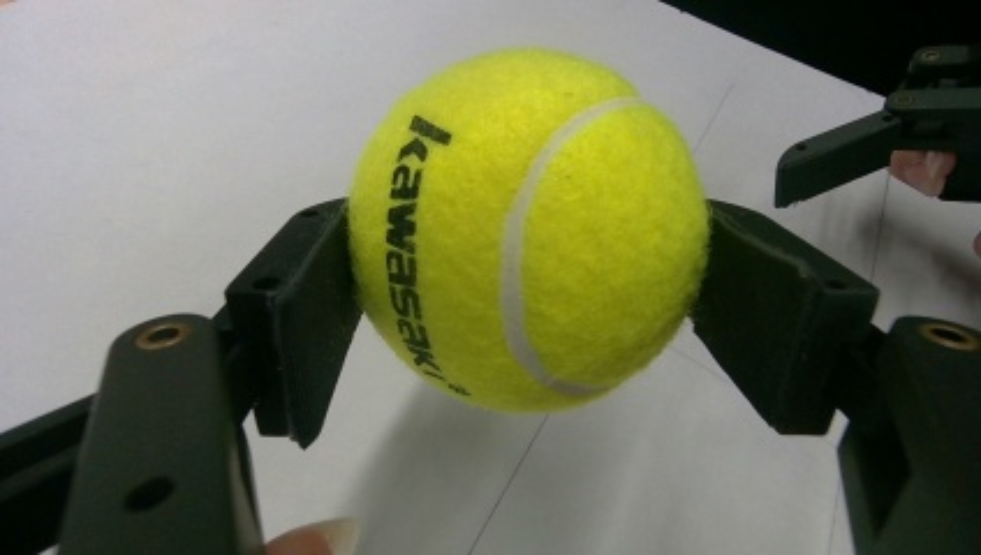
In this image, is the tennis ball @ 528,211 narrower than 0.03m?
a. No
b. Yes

a

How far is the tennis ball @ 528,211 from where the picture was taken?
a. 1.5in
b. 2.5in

b

